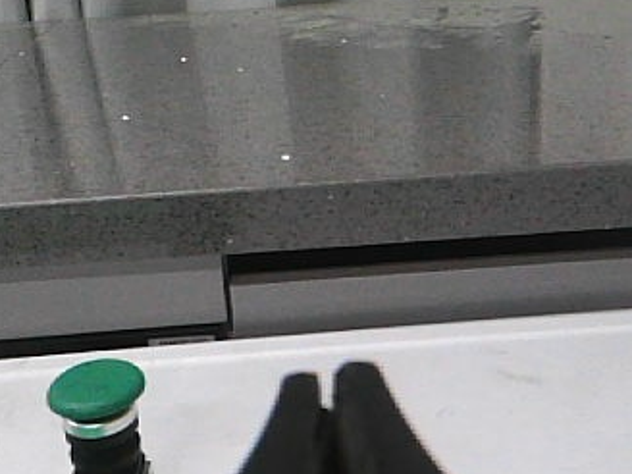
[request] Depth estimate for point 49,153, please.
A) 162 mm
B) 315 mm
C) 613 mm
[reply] C
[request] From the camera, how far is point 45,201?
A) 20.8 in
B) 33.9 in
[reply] A
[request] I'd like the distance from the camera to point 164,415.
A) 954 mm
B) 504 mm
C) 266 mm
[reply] B
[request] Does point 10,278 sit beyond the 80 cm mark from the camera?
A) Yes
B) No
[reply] B
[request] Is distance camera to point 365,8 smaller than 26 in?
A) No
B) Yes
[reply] A
